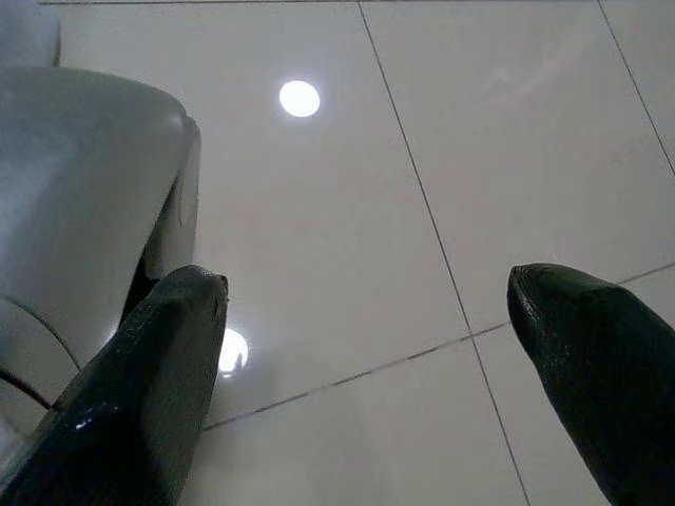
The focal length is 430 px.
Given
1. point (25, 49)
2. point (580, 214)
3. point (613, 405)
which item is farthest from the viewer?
point (580, 214)

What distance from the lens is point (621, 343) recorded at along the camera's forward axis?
6.6 centimetres

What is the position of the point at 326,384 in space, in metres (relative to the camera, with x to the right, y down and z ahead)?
(-0.016, 0.158, 0.505)

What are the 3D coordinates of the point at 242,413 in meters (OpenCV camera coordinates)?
(-0.108, 0.181, 0.471)

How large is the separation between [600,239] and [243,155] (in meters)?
0.642

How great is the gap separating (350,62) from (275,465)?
55.0 cm

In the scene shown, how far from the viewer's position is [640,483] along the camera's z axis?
0.217 ft

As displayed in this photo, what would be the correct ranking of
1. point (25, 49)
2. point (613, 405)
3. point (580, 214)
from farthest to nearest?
point (580, 214)
point (25, 49)
point (613, 405)

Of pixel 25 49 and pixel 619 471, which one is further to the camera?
pixel 25 49

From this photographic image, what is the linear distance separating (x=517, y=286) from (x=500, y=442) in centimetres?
53.4

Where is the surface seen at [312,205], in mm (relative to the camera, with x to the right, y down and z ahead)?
(-35, -58, 557)

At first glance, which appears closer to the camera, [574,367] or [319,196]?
[574,367]

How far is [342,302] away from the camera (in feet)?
1.759

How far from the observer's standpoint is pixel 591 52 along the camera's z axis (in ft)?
2.801

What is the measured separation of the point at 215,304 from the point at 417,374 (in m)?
0.486

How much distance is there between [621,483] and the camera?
69 mm

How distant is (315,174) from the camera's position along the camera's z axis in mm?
570

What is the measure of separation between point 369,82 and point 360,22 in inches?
4.28

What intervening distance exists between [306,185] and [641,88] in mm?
769

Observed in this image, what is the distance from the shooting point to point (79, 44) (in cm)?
50.9

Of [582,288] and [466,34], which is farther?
[466,34]

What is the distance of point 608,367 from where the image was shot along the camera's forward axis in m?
0.067

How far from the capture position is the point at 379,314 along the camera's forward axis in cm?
54.6
